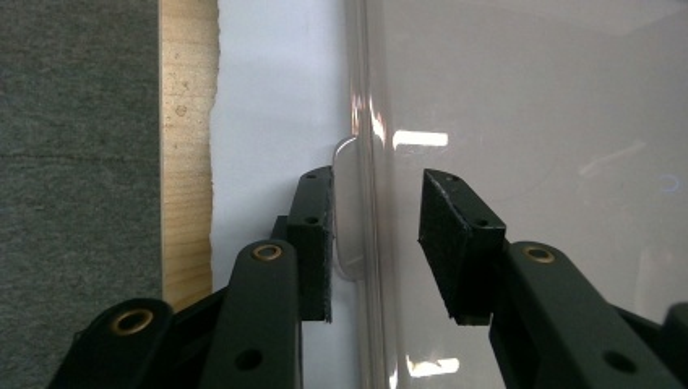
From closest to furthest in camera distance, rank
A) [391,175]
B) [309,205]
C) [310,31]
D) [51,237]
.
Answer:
[309,205] → [310,31] → [391,175] → [51,237]

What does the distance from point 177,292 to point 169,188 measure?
0.113 ft

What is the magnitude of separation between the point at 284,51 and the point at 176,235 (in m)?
0.069

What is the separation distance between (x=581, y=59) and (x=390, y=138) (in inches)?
4.68

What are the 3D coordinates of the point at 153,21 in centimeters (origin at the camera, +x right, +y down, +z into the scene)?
(-38.2, -34.7, 70.4)

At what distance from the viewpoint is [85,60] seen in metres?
0.657

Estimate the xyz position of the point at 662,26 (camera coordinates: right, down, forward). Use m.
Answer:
(0.171, -0.089, 0.187)

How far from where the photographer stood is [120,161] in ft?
2.210

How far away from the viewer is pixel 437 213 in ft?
0.309

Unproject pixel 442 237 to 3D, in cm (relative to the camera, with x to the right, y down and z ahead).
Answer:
(2.6, 1.1, 9.1)

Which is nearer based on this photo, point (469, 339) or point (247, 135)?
point (247, 135)

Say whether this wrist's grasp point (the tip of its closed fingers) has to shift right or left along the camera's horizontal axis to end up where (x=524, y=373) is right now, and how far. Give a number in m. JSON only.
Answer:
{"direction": "right", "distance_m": 0.023}

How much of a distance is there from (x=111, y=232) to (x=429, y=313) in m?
0.713

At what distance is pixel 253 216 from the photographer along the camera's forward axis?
10.2 cm

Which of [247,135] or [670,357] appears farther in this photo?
[247,135]

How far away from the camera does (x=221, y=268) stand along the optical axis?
0.113 meters

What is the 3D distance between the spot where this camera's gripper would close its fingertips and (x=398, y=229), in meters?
0.021

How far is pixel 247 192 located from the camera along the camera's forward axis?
102 millimetres

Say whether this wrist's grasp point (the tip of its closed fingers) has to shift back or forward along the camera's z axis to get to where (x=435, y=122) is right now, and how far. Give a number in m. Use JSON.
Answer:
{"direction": "forward", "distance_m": 0.030}

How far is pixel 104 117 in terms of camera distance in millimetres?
665

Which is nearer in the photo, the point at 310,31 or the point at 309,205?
the point at 309,205

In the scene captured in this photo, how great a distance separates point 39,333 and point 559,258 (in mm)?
840

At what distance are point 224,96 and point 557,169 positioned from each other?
0.511 ft

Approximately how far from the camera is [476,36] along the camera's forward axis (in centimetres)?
14.8

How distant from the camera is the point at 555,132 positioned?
17.0 centimetres

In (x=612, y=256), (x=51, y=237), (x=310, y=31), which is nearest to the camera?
(x=310, y=31)

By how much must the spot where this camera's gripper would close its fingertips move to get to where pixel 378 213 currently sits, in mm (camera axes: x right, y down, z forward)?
(2, 0, 14)
